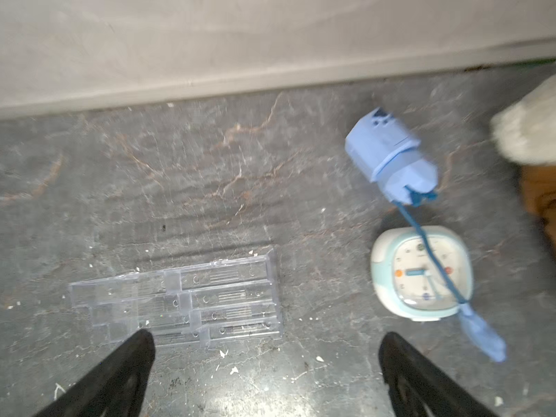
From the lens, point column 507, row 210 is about 30.3 cm away.
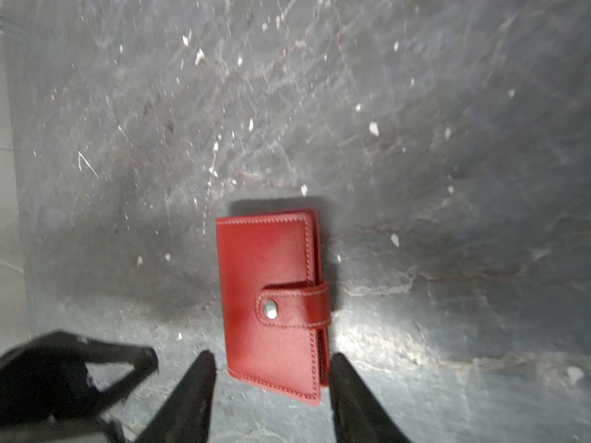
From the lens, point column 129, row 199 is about 25.8 cm away.
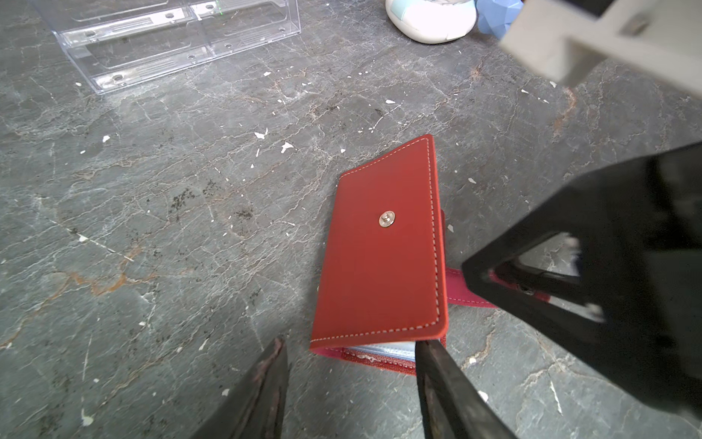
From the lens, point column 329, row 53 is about 26.7 cm away.
